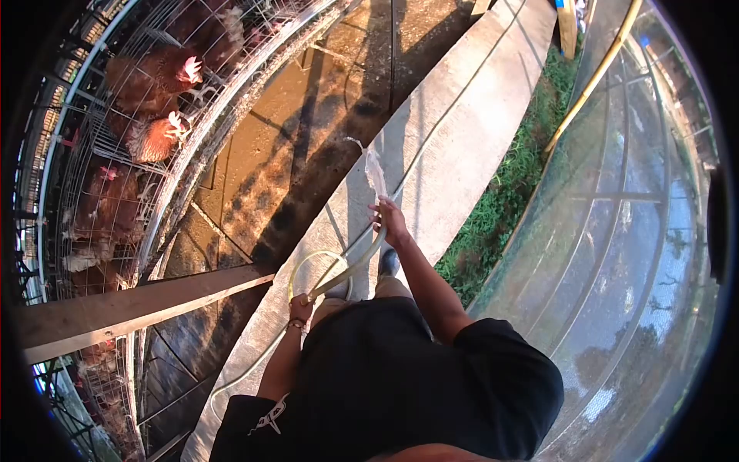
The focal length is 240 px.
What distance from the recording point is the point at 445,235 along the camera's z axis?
139.3 centimetres

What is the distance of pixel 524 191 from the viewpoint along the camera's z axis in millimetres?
1942

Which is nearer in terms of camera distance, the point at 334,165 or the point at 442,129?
the point at 442,129

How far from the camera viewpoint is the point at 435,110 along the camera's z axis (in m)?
1.390

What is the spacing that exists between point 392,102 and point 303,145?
842mm

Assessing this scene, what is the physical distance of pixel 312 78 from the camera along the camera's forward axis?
2.025m

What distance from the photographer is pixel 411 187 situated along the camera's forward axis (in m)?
1.395

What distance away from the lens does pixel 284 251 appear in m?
1.801

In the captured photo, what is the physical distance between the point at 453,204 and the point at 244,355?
1848 millimetres

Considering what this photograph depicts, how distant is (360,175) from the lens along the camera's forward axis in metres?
1.371

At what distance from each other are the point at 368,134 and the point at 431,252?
1063mm

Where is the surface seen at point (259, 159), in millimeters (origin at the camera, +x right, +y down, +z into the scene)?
(-961, -601, 1995)

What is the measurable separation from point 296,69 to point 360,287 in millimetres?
2110

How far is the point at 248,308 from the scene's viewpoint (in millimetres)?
1851

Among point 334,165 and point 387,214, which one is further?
point 334,165

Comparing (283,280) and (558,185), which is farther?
(558,185)

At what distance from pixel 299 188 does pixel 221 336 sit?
5.544 feet

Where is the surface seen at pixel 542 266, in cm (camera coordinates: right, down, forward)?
(198.5, 46.8, 203.1)

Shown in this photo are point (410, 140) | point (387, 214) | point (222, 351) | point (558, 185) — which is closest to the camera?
point (387, 214)

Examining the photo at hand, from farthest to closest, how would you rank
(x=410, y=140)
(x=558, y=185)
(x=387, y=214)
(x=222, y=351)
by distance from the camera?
(x=222, y=351) → (x=558, y=185) → (x=410, y=140) → (x=387, y=214)

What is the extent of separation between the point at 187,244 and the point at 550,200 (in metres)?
3.702

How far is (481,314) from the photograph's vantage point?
1547mm

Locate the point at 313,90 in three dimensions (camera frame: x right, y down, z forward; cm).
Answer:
(-47.3, -128.5, 199.2)
